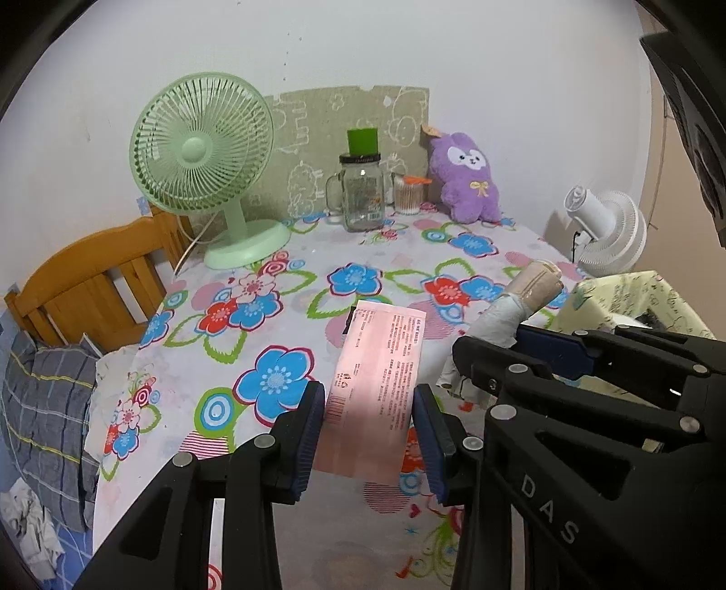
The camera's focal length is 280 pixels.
From where the picture was taken, the surface at x=286, y=219 is about 57.9 cm away.
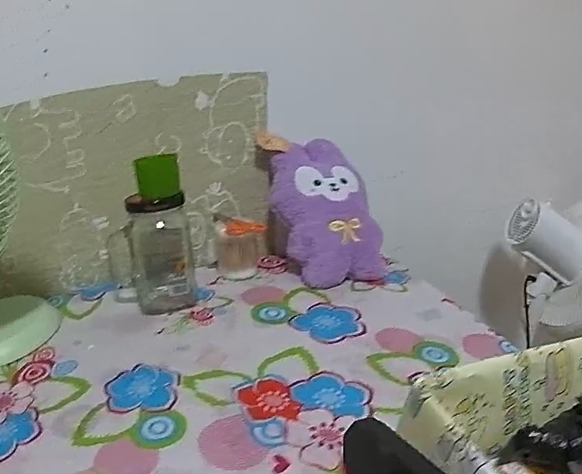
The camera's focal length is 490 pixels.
From where the picture was taken, the surface at x=222, y=155 is about 69.7 cm away.
